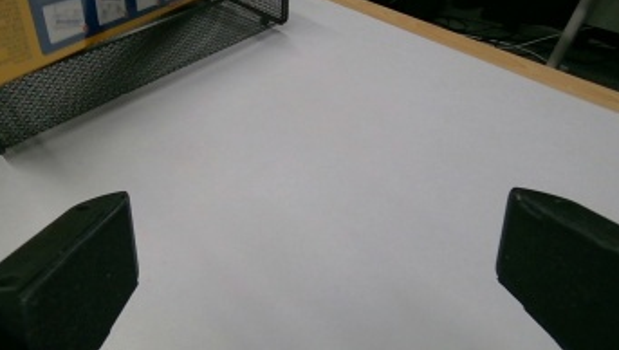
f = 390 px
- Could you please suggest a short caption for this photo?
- Open gripper above a white surface
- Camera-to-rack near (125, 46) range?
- 12.1 inches
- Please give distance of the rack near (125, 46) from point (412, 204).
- 10.0 inches
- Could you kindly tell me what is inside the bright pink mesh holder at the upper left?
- The mesh holder is black, not pink; it holds something yellow and blue.
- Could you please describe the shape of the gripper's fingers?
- They are chunky and block-like, with flat faces and angled edges.
